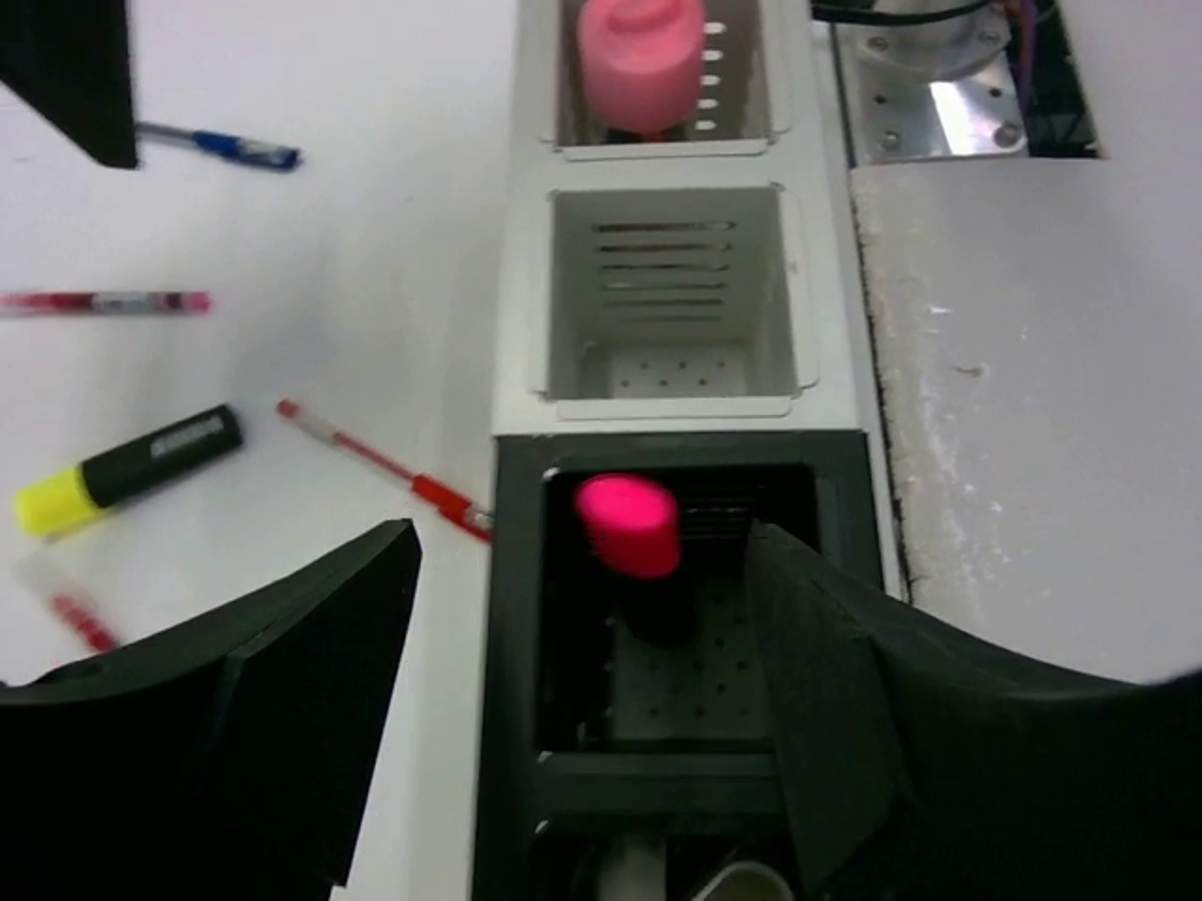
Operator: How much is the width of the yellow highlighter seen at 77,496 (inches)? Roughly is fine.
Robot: Roughly 1 in
